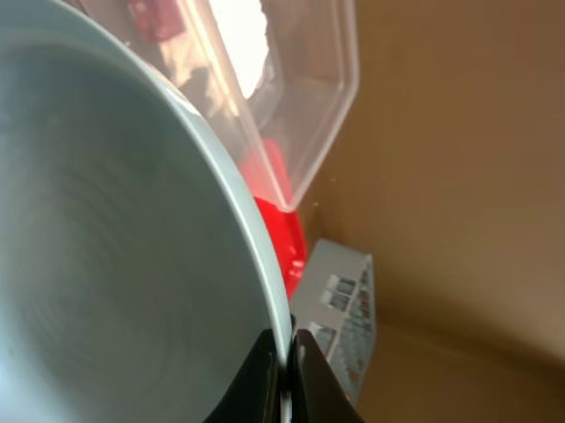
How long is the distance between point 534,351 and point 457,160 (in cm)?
64.5

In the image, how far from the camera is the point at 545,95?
455 millimetres

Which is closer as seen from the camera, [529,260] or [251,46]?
[251,46]

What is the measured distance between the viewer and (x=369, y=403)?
40.78 inches

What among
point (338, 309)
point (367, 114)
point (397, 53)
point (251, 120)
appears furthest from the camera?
point (338, 309)

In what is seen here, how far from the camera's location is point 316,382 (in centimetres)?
6.5

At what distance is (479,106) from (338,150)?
25.0cm

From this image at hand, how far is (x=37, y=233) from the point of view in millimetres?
138

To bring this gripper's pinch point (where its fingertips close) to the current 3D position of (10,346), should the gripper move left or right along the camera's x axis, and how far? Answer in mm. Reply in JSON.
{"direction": "left", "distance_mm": 105}

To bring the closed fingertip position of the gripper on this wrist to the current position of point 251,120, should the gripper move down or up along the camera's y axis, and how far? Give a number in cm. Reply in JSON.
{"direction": "up", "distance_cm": 9.2}

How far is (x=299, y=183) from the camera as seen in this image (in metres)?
0.338

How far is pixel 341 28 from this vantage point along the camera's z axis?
36.1cm

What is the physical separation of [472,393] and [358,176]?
72.6cm

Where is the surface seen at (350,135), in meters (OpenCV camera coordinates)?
(0.116, -0.130, 0.652)

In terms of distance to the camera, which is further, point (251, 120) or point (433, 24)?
point (433, 24)

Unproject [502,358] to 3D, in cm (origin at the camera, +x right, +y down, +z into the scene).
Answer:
(59.5, 40.0, 101.5)

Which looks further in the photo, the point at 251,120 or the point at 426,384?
the point at 426,384

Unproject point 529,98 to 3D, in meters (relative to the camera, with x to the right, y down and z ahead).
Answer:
(0.308, -0.142, 0.468)

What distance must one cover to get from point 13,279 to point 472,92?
20.81 inches

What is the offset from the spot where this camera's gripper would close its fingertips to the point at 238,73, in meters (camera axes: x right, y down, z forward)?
(-0.041, -0.161, 0.258)

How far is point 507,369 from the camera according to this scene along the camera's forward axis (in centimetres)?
102.4

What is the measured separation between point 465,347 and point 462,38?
2.921 feet

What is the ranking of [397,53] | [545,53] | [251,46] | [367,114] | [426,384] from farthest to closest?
[426,384]
[367,114]
[397,53]
[545,53]
[251,46]

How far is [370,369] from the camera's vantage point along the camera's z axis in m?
1.094

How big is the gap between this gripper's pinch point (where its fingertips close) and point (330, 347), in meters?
0.553

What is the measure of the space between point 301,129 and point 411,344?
94.9 centimetres

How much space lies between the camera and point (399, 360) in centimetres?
109.9
